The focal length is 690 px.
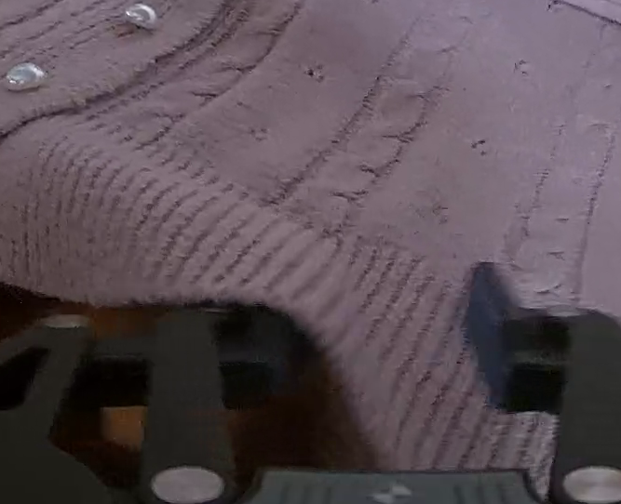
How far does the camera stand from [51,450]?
0.065m

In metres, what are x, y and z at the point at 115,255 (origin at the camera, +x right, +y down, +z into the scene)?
(-0.043, 0.002, 0.150)

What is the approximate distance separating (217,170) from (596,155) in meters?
0.138

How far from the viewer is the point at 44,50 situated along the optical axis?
0.721 ft

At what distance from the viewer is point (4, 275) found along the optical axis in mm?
163

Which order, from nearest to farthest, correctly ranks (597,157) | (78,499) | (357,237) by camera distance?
(78,499) → (357,237) → (597,157)

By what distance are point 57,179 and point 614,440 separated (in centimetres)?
14.6

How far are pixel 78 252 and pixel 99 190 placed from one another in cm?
1.7

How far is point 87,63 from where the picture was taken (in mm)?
220

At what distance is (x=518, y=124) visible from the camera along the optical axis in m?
0.246

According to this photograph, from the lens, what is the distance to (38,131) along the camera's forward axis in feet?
0.592

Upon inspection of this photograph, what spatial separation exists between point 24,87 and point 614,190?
20.1 cm

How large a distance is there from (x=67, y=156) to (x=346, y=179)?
0.086 m

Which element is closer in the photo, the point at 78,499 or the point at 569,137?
the point at 78,499

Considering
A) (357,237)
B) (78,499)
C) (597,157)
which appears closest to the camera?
(78,499)

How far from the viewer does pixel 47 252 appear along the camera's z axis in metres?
0.162

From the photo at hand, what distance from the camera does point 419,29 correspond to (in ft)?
0.887

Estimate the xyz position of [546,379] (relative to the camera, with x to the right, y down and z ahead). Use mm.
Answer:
(32, 19, 91)

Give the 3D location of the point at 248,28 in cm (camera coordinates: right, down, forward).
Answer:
(-2.5, -8.5, 25.6)

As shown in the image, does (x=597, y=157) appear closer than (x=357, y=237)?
No

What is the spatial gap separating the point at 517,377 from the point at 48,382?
2.38 inches

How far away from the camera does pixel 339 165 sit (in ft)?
0.721

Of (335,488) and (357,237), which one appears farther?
(357,237)
